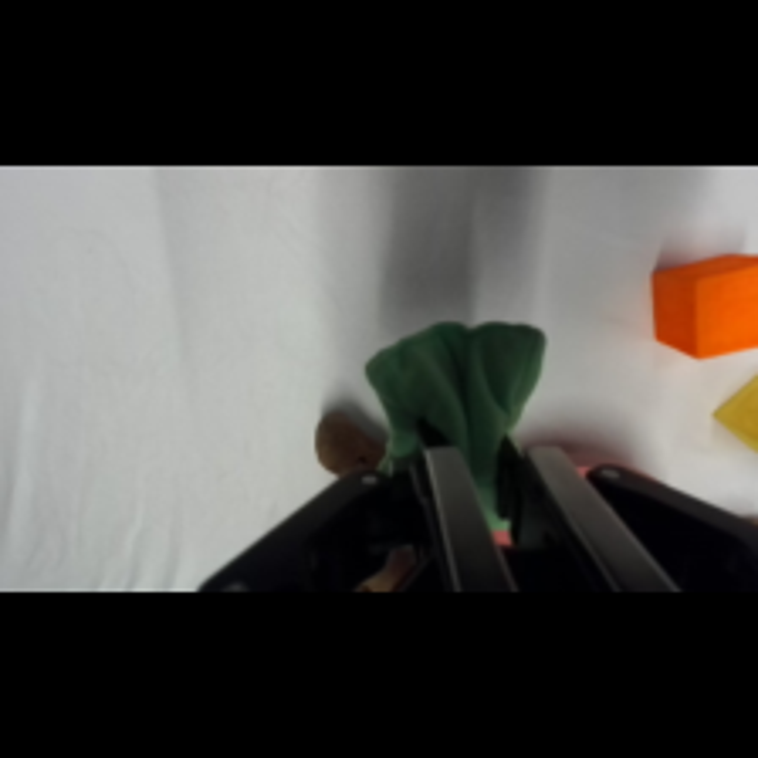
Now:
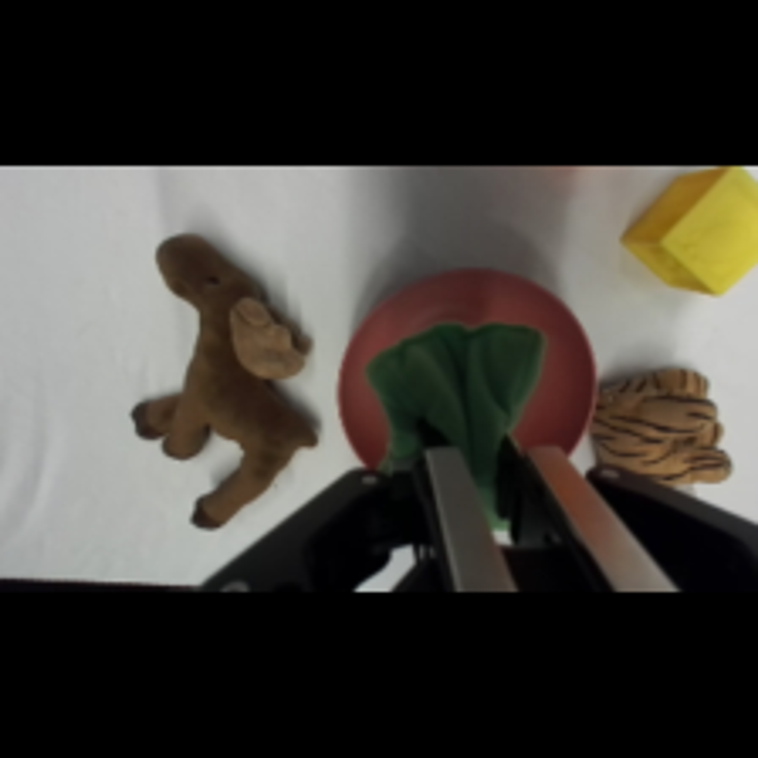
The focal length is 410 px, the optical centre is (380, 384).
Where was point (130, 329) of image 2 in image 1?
[265, 477]
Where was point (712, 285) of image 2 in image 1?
out of view
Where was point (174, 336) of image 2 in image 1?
[304, 483]
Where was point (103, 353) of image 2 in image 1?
[238, 495]
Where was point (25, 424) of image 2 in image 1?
[160, 550]
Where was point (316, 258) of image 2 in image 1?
hidden
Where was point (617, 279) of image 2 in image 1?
[708, 446]
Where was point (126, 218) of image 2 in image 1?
[272, 389]
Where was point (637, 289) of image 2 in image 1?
[726, 454]
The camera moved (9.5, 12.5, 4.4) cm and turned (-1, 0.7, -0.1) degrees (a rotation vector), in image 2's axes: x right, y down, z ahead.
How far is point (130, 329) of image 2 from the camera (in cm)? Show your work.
In image 1: (265, 477)
Lens distortion: small
Corrected for the turn = (265, 477) rotated by (1, -0.7, 0.1) degrees = (260, 470)
Disparity in y = 470 - 329 = 141 px
Pixels from centre = 470 - 384 = 86 px
Depth = (focal length * move down - pixels from centre * move ahead) / disparity = (410 * 12.5 - 86 * 4.4) / 141 = (5125 - 378.4) / 141 = 4746.6 / 141 = 33.7 cm
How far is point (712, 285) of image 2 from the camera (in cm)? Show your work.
In image 1: out of view, so can't triangulate
Depth by eye ≈ 25.9 cm
